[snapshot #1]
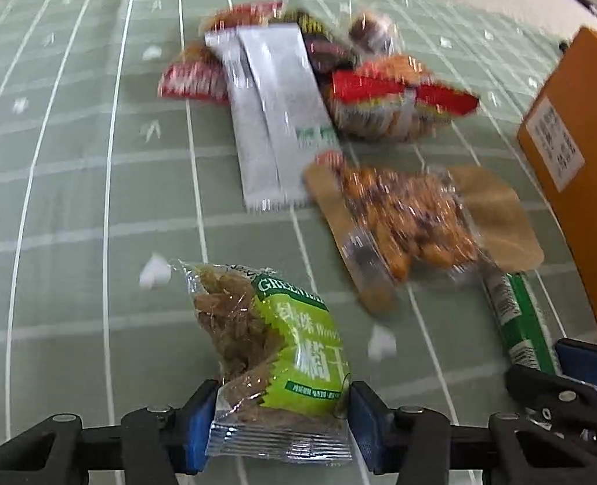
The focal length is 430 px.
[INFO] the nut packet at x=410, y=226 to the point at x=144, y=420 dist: 154 mm
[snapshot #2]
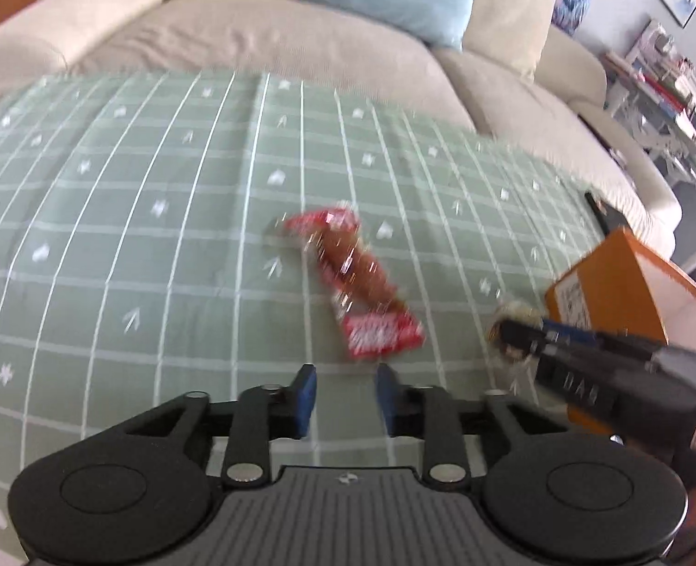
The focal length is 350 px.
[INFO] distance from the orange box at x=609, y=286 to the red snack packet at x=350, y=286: 233 mm
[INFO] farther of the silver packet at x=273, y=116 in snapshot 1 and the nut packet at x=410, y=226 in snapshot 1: the silver packet
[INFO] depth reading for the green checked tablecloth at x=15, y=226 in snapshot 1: 191 mm
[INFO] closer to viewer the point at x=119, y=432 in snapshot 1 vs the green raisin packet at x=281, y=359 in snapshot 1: the point at x=119, y=432 in snapshot 1
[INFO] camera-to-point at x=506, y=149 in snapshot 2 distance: 503 mm
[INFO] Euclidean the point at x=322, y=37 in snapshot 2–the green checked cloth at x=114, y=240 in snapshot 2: 538 mm
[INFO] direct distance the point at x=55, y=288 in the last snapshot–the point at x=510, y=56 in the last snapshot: 1227 mm
